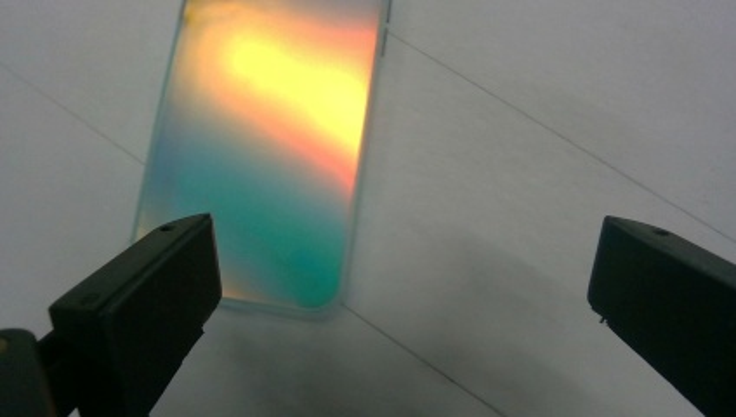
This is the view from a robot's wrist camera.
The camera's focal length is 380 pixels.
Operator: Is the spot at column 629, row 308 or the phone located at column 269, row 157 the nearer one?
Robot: spot at column 629, row 308
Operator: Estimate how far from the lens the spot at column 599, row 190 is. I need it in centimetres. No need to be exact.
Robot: 13
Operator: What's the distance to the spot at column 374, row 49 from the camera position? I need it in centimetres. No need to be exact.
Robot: 14
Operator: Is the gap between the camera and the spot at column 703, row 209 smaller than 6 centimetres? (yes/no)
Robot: no
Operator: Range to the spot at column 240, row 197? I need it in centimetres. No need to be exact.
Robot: 14
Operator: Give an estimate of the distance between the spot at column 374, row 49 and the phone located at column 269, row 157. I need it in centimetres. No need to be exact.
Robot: 6
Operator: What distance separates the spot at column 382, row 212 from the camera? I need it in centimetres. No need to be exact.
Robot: 14
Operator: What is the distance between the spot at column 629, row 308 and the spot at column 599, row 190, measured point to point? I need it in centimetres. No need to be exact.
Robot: 7
